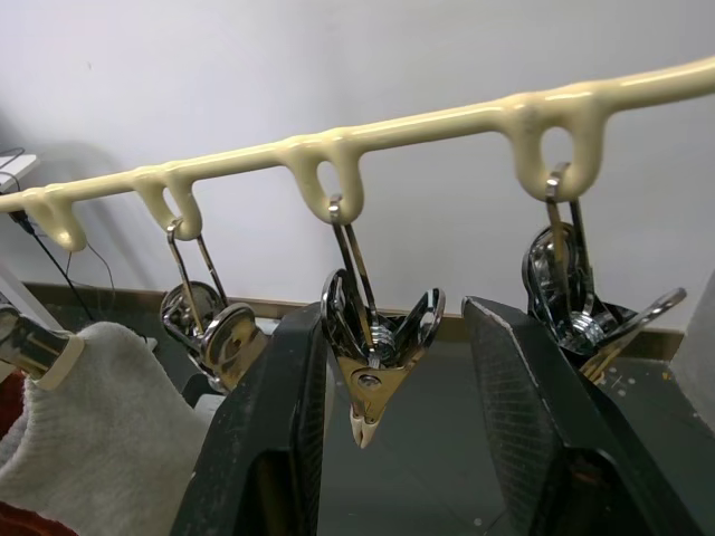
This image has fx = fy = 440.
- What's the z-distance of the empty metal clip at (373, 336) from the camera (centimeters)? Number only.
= 10.8
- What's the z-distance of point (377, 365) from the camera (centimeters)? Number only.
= 11.0
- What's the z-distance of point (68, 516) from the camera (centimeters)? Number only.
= 17.4
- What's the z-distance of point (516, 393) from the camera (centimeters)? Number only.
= 7.4
